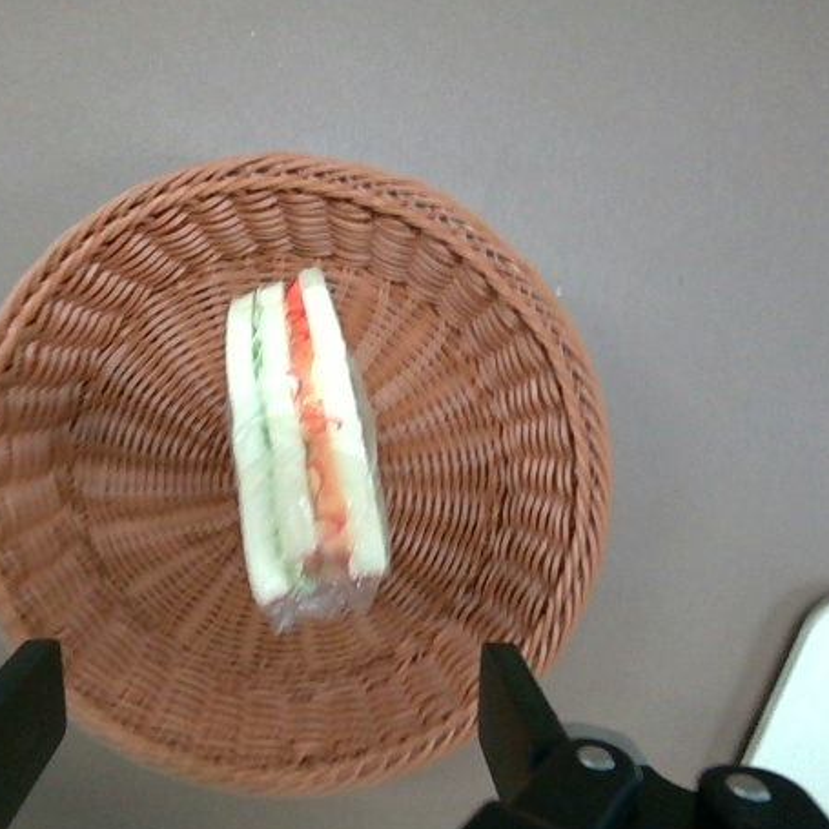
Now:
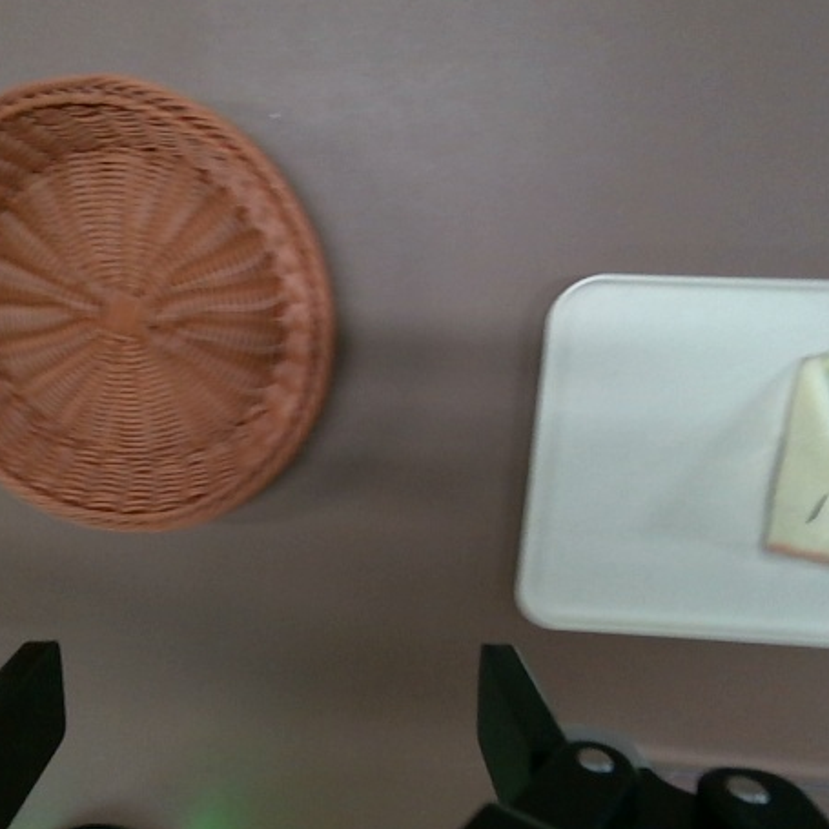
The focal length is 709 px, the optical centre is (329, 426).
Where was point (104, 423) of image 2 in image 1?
[193, 608]
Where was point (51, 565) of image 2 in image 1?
hidden
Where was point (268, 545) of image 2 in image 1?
[353, 818]
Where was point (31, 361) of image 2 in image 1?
[121, 499]
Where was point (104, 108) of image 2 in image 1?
[390, 223]
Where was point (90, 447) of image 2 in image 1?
[161, 635]
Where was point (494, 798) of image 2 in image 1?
on the gripper
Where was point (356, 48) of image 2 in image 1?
[681, 248]
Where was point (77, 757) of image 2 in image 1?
out of view
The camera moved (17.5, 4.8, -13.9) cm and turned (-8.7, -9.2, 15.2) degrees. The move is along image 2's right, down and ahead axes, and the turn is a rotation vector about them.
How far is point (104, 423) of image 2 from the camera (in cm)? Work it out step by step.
Match in image 1: (193, 608)
Lens distortion: small
Without the rotation = (193, 608) rotated by (8.7, 9.2, -15.2) degrees = (346, 509)
Disparity in x = 346 - 104 = 242 px
Pixels from centre = 346 - 329 = 17 px
Depth = (focal length · move right - pixels from centre · move ahead) / disparity = (709 · 17.5 - 17 · (-13.9)) / 242 = (12407.5 - (-236.3)) / 242 = 12643.8 / 242 = 52.2 cm
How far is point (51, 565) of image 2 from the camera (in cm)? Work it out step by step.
Match in image 1: hidden, so can't triangulate
Estimated depth ≈ 58.1 cm
